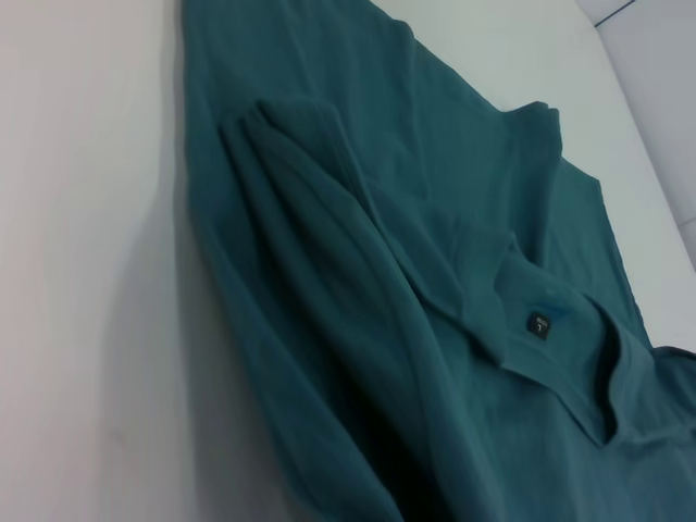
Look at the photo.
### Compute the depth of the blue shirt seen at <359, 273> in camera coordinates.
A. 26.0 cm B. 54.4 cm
A

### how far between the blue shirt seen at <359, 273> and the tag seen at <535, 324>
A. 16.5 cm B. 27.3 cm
A

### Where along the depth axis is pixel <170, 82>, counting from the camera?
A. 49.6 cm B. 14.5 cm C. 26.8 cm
C

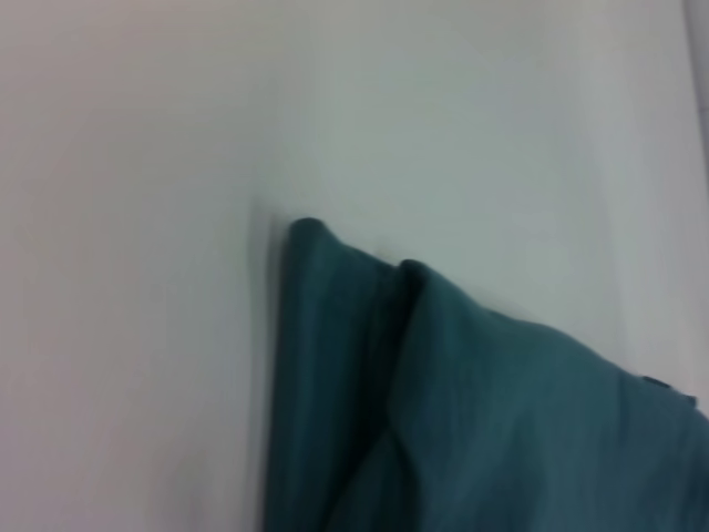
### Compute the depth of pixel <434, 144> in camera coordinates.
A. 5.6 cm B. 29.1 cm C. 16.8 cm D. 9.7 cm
B

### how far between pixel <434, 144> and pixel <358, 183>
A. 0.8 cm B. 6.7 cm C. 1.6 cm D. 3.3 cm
B

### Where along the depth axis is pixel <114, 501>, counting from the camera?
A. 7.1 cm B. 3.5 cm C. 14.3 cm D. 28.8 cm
C

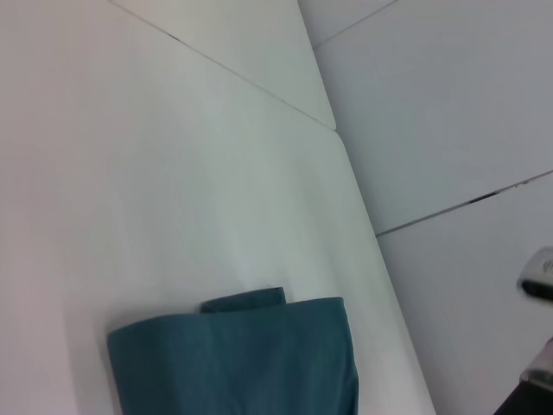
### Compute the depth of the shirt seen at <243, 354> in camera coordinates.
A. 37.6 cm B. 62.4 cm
A

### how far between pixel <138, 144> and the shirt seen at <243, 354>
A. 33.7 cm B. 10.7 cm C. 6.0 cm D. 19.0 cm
D

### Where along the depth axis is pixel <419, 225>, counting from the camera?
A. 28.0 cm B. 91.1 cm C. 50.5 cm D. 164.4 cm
B

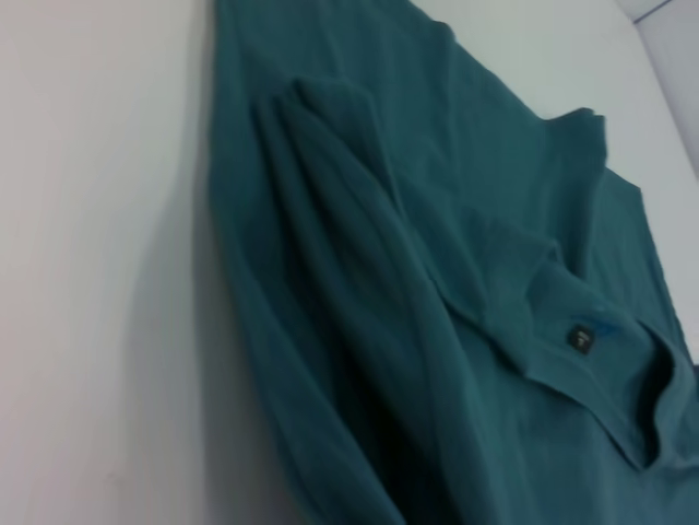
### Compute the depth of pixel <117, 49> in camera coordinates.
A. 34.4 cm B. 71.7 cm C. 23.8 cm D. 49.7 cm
C

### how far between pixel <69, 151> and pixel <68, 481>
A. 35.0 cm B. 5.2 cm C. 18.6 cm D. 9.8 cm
D

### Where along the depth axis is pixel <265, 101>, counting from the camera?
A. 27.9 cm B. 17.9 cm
A

